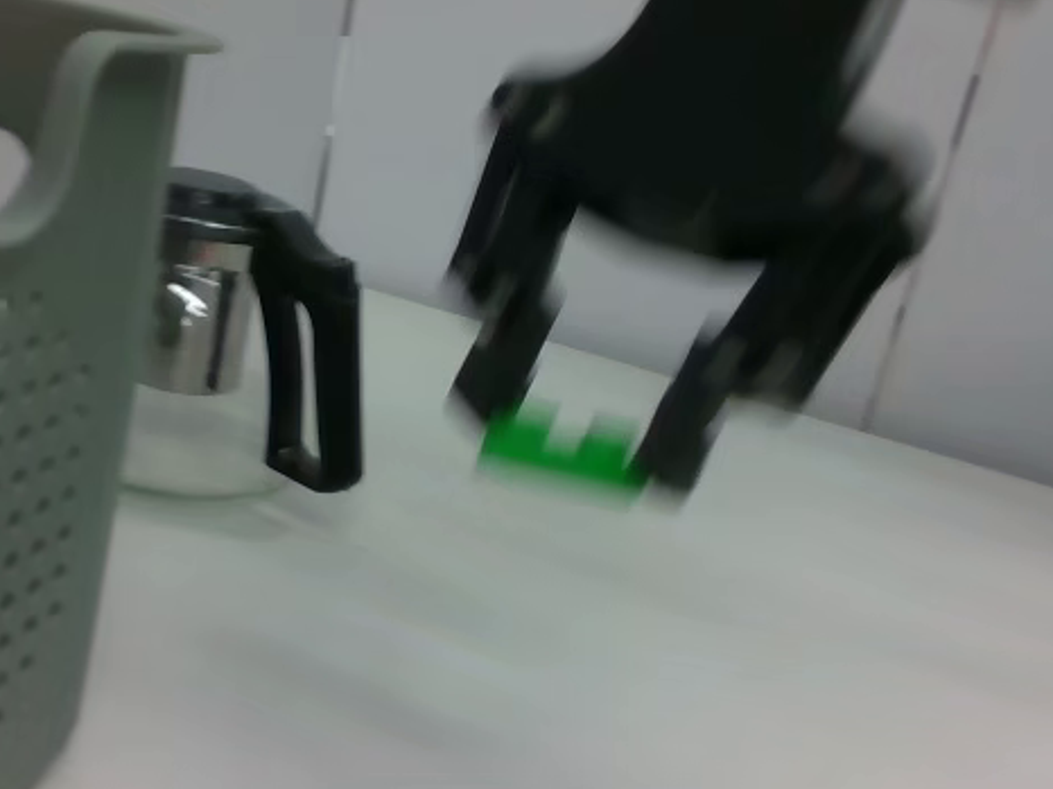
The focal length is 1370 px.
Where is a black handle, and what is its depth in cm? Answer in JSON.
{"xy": [294, 270], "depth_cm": 51.3}
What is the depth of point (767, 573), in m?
0.603
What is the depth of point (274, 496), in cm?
58.0
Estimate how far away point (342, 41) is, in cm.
92.5
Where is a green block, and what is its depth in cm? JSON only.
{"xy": [516, 439], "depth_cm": 35.6}
